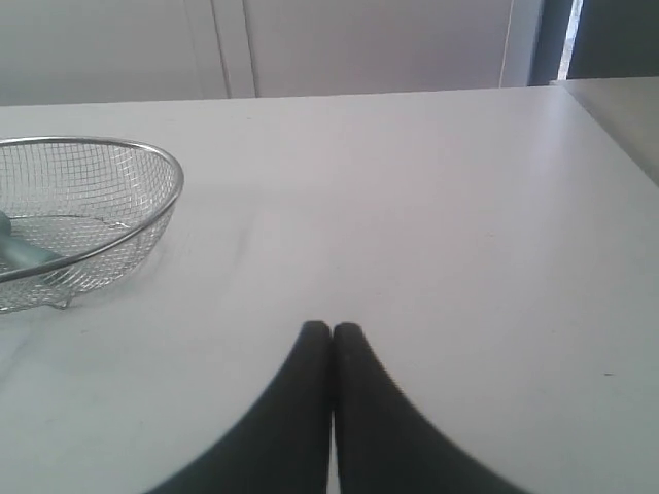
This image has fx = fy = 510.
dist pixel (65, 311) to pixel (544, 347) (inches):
13.3
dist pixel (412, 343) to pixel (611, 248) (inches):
7.6
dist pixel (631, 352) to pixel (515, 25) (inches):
37.0
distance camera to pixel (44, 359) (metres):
0.341
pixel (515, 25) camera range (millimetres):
1087
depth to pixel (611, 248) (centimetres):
40.8
